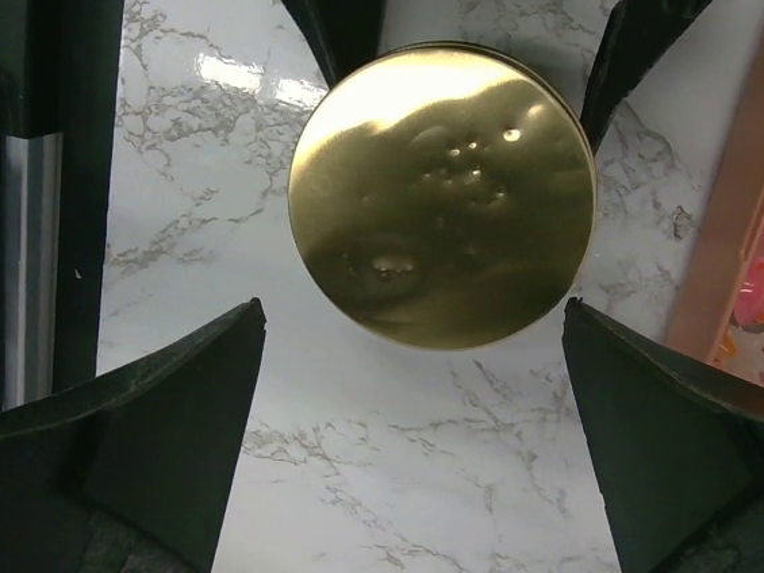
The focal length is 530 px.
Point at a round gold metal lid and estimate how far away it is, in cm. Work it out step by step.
Position in the image: (442, 187)
Edges: (288, 195), (595, 195)
Apparent span = 595 - 288 = 307 px
Actual span ≈ 7.8 cm
Depth = focal length * actual span / apparent span = 530 * 7.8 / 307 = 13.5 cm
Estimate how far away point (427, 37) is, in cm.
19.1
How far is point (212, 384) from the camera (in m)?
0.114
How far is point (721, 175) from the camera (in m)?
0.183
